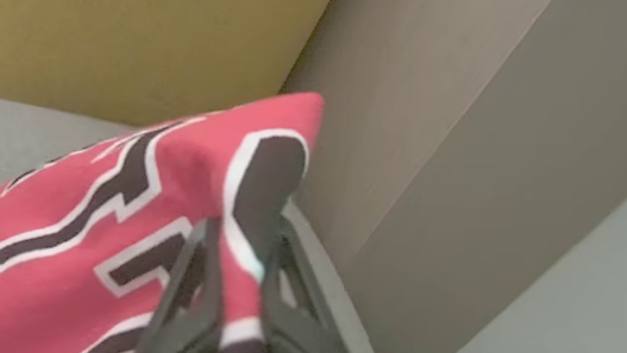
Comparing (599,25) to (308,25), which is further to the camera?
(308,25)

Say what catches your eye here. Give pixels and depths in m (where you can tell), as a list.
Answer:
- beige wall panel [543, 10]: 0.354 m
- garment [44, 307]

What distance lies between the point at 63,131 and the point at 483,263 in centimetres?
35.6

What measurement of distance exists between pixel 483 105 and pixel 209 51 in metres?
0.224

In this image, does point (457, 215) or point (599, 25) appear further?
point (457, 215)

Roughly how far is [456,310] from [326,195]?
0.553 feet

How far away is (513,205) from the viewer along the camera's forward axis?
1.555 ft

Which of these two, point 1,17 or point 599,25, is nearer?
point 599,25

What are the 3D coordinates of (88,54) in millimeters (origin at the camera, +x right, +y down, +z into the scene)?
(-178, -98, 448)

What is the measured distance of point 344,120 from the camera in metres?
0.490

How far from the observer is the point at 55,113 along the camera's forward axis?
0.396 m

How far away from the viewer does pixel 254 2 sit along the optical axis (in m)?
0.470

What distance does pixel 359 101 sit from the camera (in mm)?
479

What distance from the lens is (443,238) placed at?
0.476 m

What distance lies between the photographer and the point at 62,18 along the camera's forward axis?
0.424m

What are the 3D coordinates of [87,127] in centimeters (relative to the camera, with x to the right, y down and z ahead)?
(-16.1, -3.5, 40.3)

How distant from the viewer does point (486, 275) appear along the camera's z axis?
0.532 metres

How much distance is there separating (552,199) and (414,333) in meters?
0.176
